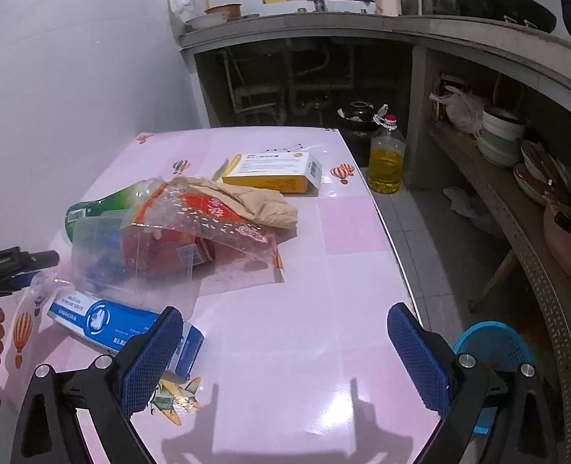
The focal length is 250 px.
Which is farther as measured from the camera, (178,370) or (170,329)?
(178,370)

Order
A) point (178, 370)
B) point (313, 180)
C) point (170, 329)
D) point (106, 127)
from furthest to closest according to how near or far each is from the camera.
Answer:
1. point (106, 127)
2. point (313, 180)
3. point (178, 370)
4. point (170, 329)

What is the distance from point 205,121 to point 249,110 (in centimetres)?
45.6

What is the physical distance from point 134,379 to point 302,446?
144 mm

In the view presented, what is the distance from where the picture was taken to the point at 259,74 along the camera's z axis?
4.486 feet

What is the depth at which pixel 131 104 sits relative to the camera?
0.62 metres

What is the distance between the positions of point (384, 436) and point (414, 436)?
0.080 feet

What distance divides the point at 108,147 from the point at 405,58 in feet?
4.62

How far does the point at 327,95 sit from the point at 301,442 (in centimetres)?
150.1

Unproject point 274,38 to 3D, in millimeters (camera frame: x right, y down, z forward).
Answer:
(-44, -834, 861)

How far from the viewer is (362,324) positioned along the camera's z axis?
20.2 cm

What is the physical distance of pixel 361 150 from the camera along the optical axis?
45.40 inches

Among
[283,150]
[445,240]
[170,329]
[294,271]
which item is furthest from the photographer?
[445,240]

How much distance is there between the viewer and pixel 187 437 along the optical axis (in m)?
0.14

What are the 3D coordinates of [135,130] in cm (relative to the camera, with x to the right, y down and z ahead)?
(-47.6, -32.8, 66.4)

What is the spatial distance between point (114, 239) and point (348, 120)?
113.4 centimetres

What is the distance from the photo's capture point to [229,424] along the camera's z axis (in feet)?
0.49

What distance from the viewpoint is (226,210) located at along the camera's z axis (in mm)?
242

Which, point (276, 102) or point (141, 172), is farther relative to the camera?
point (276, 102)

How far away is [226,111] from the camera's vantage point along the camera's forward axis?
140.1 centimetres

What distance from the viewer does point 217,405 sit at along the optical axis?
0.16m

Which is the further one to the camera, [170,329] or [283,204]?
[283,204]

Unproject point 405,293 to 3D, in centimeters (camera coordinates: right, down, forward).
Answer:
(11.5, 5.8, 21.8)
